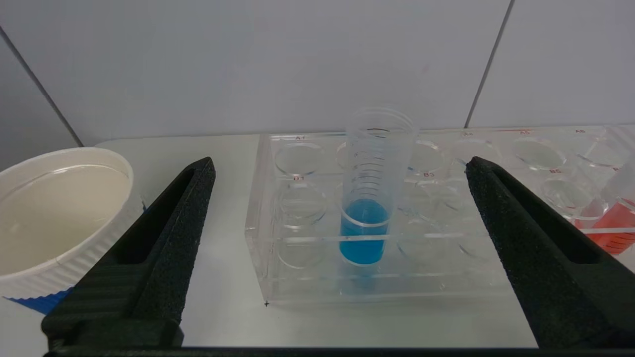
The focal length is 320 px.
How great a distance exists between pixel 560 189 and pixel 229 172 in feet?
0.962

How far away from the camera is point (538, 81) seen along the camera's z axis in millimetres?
300

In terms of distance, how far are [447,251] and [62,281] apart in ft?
0.740

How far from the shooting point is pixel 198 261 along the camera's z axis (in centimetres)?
24.6

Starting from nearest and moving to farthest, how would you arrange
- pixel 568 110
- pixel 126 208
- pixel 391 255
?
pixel 126 208 < pixel 391 255 < pixel 568 110

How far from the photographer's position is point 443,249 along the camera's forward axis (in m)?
0.228

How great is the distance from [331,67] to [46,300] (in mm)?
255

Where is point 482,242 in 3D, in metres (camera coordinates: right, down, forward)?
(0.121, 0.047, 0.229)

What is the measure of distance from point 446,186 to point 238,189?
0.600 feet

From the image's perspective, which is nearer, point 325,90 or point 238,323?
point 238,323

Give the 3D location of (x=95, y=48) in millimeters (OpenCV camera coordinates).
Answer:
(-189, -110, 274)

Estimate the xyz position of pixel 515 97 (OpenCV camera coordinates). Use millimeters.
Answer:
(198, -78, 313)

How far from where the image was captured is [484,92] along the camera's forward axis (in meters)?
0.308

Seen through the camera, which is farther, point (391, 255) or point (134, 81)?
point (134, 81)

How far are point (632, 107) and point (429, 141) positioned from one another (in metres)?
0.222

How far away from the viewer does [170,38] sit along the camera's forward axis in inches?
10.61

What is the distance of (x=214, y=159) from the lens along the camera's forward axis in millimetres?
329

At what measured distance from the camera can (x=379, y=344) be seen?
7.84 inches

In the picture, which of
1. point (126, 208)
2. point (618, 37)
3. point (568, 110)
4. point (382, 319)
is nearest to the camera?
point (126, 208)

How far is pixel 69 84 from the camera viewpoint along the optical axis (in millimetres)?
297

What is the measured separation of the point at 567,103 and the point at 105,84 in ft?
1.487

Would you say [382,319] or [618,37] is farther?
[618,37]

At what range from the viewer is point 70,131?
1.114 feet
